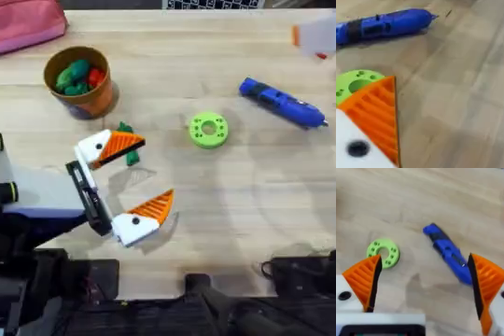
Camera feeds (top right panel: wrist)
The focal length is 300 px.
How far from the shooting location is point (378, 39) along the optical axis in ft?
1.825

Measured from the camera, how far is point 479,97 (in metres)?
0.462

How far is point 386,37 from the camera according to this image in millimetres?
568

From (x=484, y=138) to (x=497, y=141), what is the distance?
17mm

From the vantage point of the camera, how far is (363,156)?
5.06 inches

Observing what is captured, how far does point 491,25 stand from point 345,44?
33.0cm

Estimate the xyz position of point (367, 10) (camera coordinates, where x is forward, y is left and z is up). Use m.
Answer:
(0.651, 0.116, 0.163)

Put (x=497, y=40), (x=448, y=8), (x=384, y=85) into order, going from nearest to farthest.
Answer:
(x=384, y=85), (x=497, y=40), (x=448, y=8)

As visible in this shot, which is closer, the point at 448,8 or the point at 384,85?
the point at 384,85

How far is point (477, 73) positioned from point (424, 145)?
19.2 centimetres

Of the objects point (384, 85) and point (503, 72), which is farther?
point (503, 72)

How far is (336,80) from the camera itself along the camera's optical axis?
16.27 inches

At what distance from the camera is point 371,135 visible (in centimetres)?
14.5

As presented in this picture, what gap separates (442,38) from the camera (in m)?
0.595

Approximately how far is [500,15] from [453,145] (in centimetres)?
44.3

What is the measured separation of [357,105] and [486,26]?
0.552 metres

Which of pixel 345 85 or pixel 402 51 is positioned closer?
pixel 345 85

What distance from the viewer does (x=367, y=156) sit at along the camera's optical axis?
128mm

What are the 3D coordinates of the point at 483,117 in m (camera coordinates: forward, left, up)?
(0.429, -0.087, -0.046)

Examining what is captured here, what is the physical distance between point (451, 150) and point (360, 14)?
15.15 inches

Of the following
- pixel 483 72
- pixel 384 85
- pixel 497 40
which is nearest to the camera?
pixel 384 85

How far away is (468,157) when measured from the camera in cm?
36.7

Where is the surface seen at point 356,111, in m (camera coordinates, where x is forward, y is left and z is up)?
(0.158, 0.034, -0.015)
